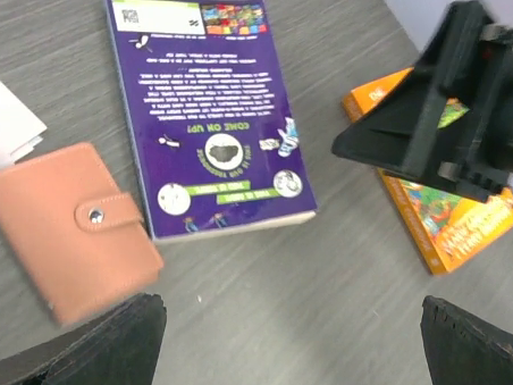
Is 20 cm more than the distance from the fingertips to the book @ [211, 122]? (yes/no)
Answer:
No
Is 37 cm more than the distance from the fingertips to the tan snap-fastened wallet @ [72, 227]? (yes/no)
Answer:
Yes
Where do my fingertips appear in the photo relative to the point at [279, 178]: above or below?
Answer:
Below
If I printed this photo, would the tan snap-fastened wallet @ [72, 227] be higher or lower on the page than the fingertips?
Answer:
Higher
